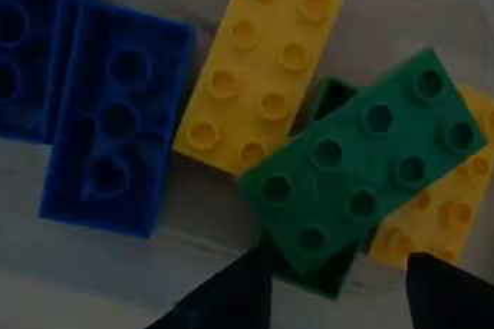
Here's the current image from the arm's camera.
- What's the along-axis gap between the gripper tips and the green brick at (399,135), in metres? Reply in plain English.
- Close to 0.029 meters.
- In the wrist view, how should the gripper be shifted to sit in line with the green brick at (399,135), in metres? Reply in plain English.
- Move 0.017 meters right and 0.024 meters up.
